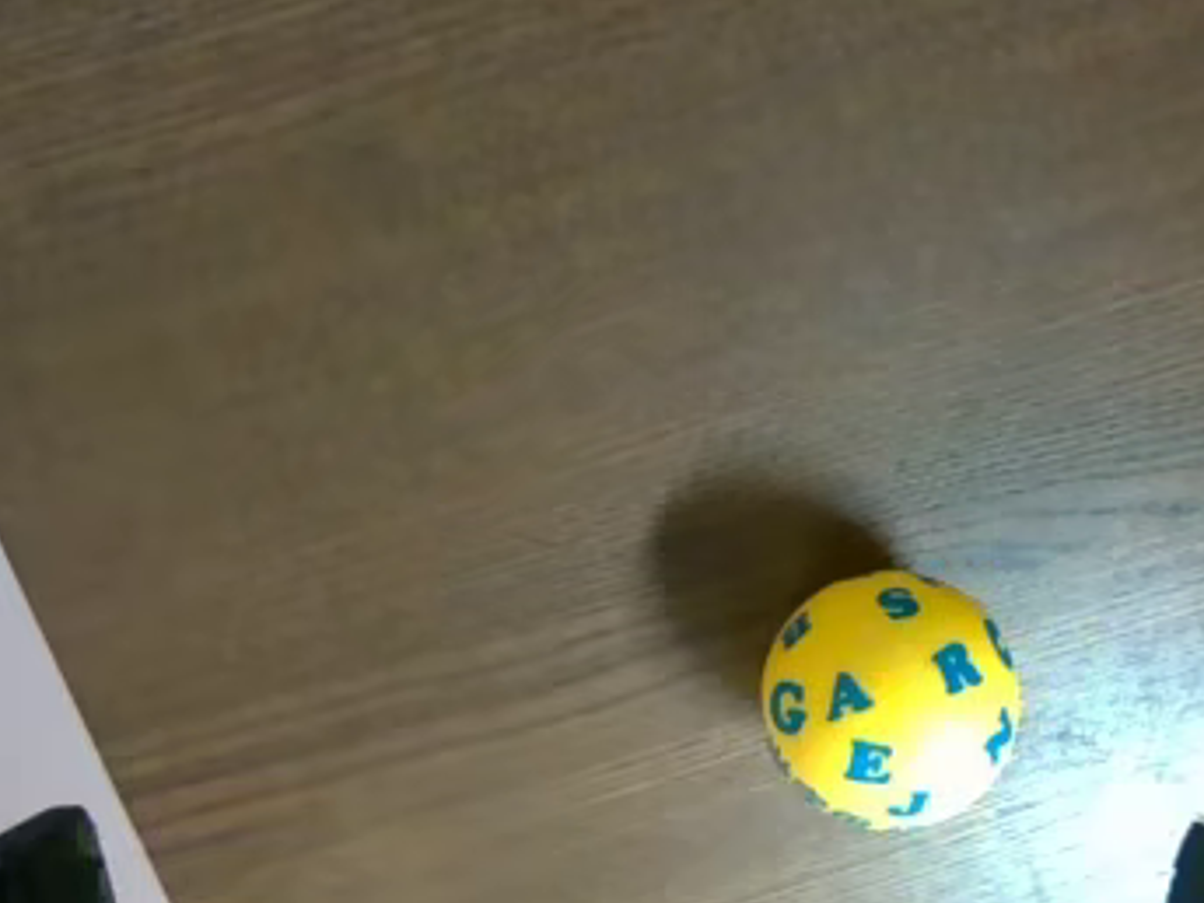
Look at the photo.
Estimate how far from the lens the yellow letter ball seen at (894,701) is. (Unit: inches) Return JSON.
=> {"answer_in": 10.4}
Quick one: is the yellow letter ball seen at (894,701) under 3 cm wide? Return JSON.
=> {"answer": false}
